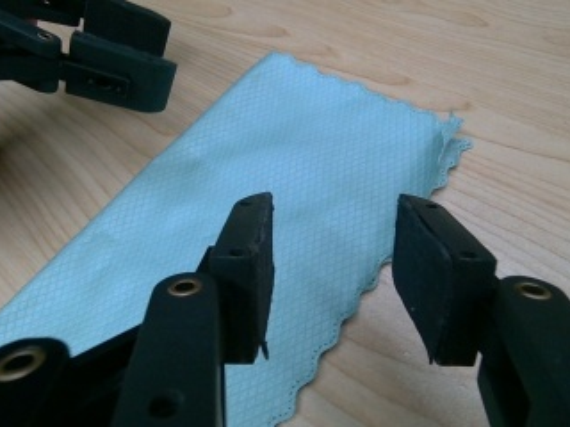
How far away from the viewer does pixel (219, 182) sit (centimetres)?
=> 18.6cm.
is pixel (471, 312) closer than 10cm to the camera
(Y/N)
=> Y.
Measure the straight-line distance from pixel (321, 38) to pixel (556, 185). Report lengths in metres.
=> 0.147m.
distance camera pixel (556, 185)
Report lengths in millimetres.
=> 150mm.
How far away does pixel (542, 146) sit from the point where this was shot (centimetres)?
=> 16.0cm.
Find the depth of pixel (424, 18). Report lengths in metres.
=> 0.216m.
